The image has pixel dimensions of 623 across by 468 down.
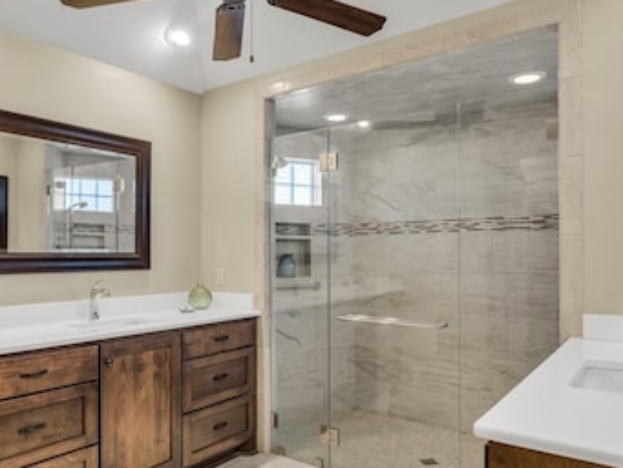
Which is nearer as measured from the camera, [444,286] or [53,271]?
[53,271]

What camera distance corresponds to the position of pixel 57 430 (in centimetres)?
226

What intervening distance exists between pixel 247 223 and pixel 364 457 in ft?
5.50

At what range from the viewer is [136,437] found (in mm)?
2585

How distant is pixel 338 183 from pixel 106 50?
5.32 feet

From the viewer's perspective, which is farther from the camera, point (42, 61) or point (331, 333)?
point (331, 333)

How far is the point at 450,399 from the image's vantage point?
3.52m

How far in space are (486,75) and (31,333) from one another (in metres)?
2.80

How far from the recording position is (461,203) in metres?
3.31

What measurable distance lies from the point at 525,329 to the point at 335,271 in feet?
4.09

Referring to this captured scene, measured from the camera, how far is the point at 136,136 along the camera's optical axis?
3.36m

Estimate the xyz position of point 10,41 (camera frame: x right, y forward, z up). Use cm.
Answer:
(-157, 272, 100)

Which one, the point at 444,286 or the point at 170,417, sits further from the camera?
the point at 444,286

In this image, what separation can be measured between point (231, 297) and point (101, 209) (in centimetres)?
102

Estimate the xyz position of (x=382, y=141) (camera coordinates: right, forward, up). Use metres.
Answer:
(0.46, 3.51, 0.60)

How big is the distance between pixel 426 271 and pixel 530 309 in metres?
0.67

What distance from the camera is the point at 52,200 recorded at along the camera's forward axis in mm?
2907

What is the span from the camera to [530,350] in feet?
10.5

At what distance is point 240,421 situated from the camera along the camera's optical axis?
10.7 feet

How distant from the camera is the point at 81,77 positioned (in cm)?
306

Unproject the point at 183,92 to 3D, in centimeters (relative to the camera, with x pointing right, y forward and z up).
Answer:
(-90, 371, 99)
